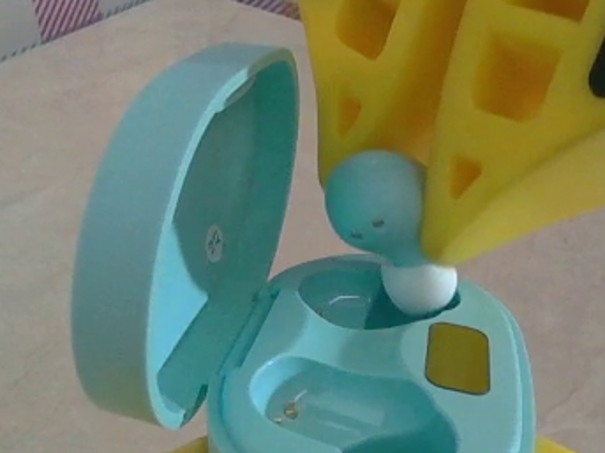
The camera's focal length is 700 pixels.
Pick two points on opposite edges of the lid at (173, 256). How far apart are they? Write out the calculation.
Real span ~ 4.5 cm
Opposite edges: (128, 415), (234, 44)
Span in pixels = sqrt((234 - 128)**2 + (415 - 44)**2) = 386 px
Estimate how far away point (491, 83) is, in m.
0.09
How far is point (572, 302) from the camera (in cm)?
47.4
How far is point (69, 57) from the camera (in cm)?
68.3
